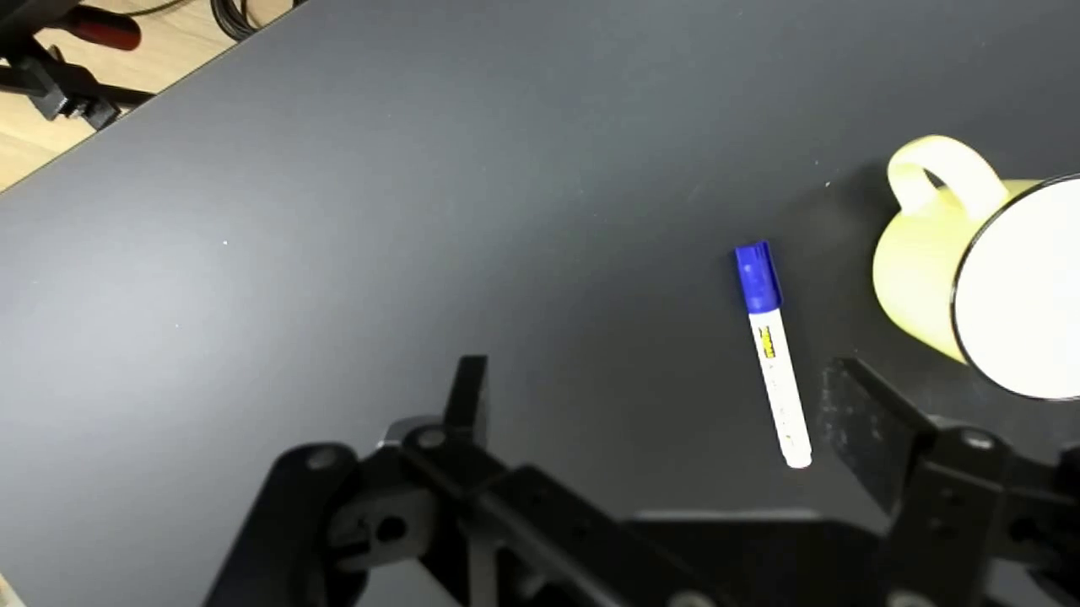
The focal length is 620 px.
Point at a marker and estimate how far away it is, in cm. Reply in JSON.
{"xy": [775, 358], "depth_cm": 33.8}
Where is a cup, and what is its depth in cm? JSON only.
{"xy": [984, 277], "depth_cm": 25.0}
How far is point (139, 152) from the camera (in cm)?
34.5
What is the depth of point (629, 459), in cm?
37.0
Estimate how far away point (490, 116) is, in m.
0.332
